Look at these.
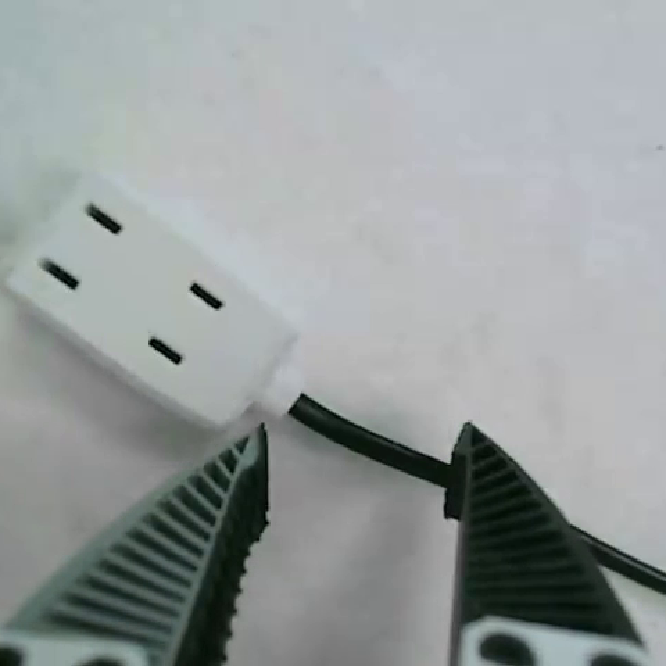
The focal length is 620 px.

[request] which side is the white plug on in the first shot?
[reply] left
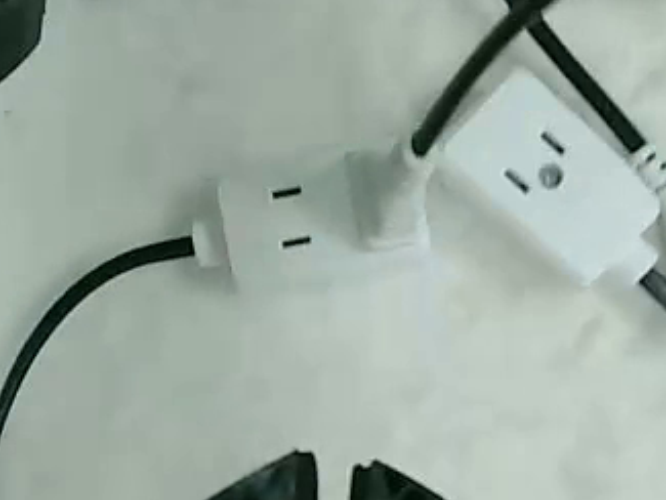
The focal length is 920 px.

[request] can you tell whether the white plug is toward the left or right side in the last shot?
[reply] right
